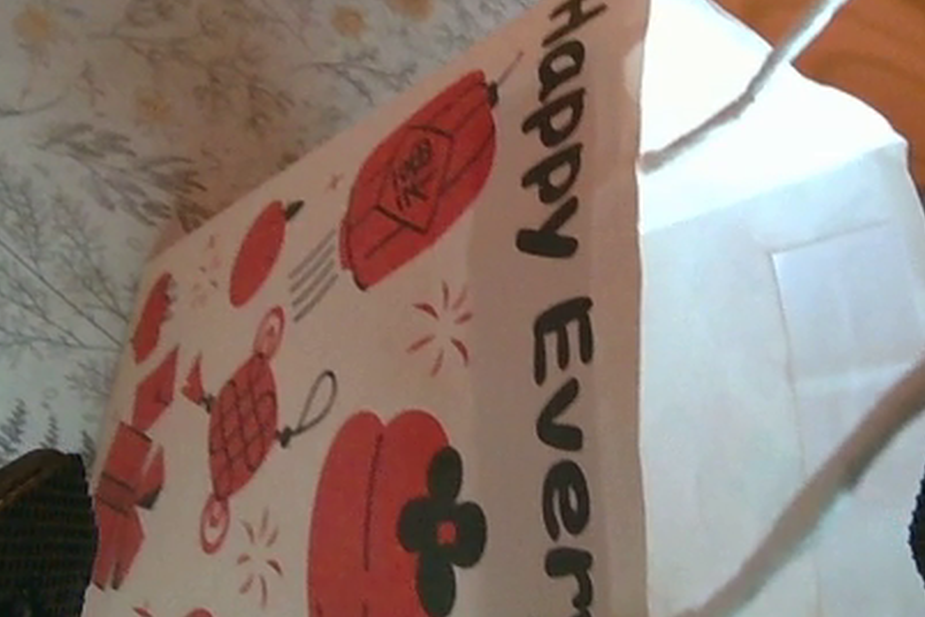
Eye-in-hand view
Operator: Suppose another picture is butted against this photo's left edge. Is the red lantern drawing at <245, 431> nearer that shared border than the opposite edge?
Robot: Yes
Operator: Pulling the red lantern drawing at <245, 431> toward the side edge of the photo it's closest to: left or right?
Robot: Left
